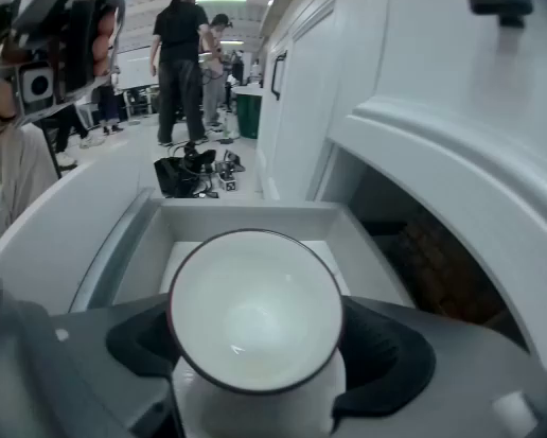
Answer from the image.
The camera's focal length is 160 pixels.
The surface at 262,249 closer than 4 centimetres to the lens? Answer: No
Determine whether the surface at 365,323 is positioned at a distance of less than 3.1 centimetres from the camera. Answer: No
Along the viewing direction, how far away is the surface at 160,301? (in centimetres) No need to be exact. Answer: 5
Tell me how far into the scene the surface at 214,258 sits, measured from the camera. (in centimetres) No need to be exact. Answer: 7
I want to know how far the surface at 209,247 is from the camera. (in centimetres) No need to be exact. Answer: 6
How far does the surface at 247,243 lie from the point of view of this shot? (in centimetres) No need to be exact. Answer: 7
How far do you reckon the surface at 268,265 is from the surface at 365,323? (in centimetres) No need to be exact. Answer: 5
